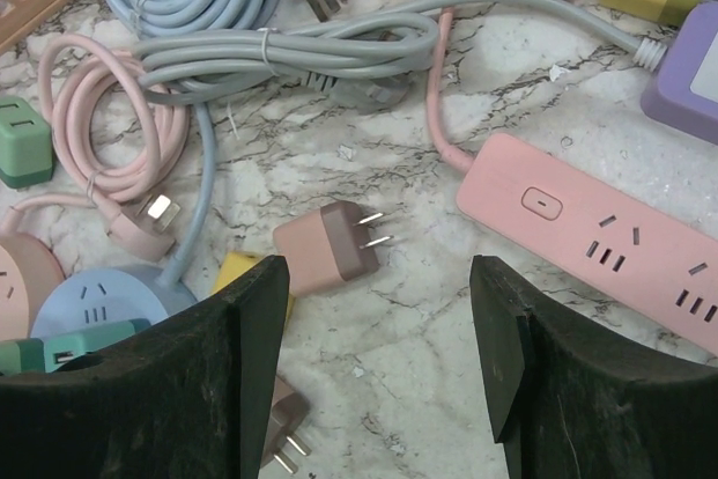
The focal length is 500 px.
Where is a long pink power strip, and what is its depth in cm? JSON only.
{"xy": [683, 279], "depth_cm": 21.5}
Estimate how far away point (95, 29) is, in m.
0.342
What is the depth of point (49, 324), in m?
0.298
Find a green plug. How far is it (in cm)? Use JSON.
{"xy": [13, 129], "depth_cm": 30.4}
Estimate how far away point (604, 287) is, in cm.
22.4
